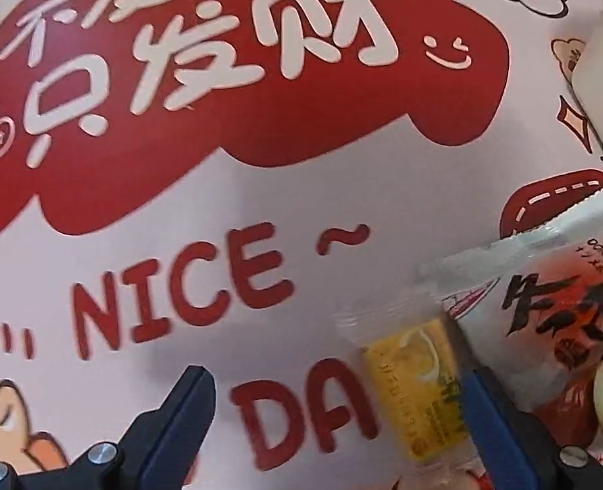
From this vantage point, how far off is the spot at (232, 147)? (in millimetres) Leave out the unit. 166
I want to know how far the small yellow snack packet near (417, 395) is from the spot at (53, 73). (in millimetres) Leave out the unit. 250
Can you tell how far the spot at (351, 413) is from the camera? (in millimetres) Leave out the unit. 131
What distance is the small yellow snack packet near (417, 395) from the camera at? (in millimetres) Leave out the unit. 114
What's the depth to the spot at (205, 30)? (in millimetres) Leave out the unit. 192
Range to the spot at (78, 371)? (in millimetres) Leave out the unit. 139
